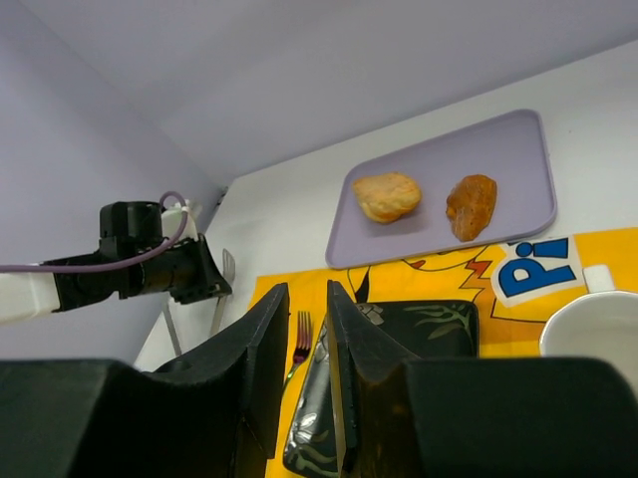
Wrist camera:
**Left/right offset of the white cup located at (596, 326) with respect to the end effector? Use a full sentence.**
Taken left-right from the claw, the white cup located at (596, 326) is located 187 millimetres right.

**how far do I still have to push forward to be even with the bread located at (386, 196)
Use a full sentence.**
Moving straight along its axis, the tool tip reaches the level of the bread located at (386, 196) after 296 millimetres.

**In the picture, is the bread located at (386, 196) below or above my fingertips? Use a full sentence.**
The bread located at (386, 196) appears above the fingertips in the picture.

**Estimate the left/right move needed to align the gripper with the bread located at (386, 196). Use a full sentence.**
The side-to-side move that centers the gripper on the bread located at (386, 196) is 92 millimetres right.

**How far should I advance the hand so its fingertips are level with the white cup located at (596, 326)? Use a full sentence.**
Along the gripper's pointing direction, the white cup located at (596, 326) lies ahead of the fingertips by 40 millimetres.

